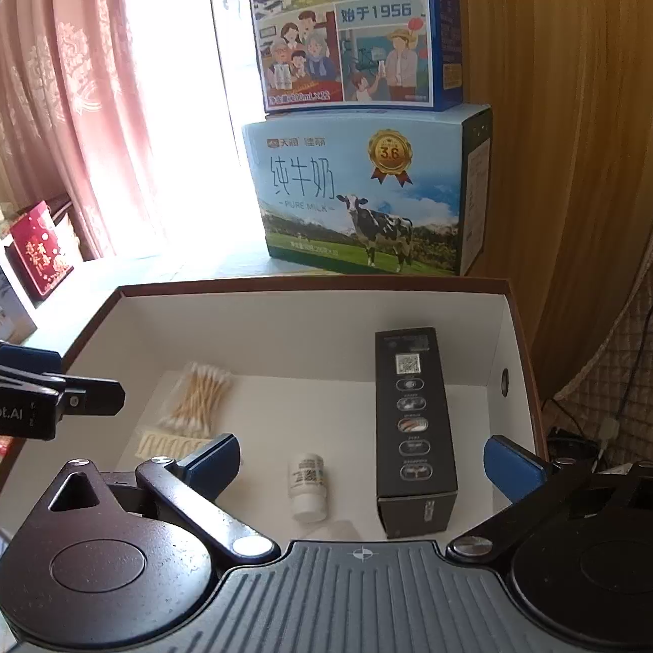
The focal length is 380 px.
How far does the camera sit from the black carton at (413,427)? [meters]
approximately 0.219 meters
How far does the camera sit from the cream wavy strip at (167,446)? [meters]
approximately 0.264 meters
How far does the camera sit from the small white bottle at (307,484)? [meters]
approximately 0.256 meters
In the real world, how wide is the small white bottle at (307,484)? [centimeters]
approximately 2.8 centimeters
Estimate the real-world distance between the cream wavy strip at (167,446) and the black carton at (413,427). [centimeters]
approximately 19.3 centimeters
